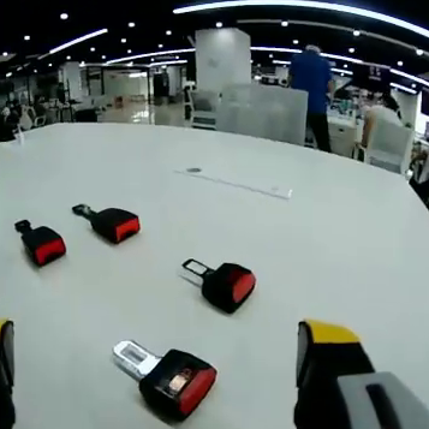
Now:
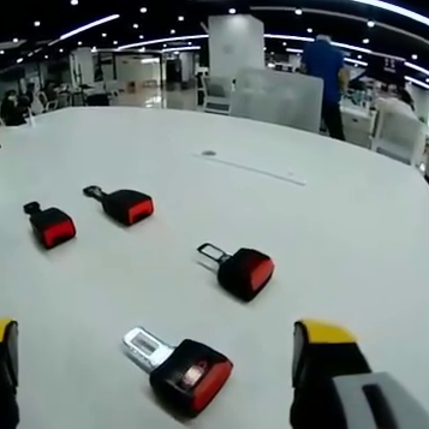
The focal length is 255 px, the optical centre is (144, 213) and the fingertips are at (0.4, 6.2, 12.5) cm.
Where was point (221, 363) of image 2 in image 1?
[205, 370]
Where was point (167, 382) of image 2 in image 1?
[155, 388]
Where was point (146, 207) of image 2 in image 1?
[132, 225]
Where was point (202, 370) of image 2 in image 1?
[187, 377]
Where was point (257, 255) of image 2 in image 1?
[239, 269]
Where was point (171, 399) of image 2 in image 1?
[159, 404]
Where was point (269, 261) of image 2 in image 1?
[251, 275]
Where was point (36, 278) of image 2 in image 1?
[29, 295]
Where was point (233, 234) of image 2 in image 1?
[217, 248]
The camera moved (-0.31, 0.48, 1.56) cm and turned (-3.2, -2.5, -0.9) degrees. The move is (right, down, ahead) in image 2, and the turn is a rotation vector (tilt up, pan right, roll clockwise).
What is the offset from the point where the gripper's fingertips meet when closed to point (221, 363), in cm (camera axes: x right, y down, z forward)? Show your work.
Same point in image 1: (205, 370)
Lens distortion: too large to triangulate
Depth by eye: about 14.7 cm
Right of the camera: about 5.3 cm
Down from the camera: about 10.3 cm
From the fingertips = (right, down, depth) - fingertips = (5.3, 10.3, 14.7) - (0.4, 6.2, 12.5) = (4.9, 4.1, 2.2) cm
If I closed now, would that point be between the fingertips? no
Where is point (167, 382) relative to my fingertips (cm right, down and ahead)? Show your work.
Same point in image 1: (155, 388)
Lens distortion: too large to triangulate
Depth by eye: about 14.1 cm
Right of the camera: about 1.5 cm
Down from the camera: about 11.2 cm
From the fingertips = (right, down, depth) - fingertips = (1.5, 11.2, 14.1) - (0.4, 6.2, 12.5) = (1.1, 5.0, 1.6) cm
If I closed now, would that point be between the fingertips? no
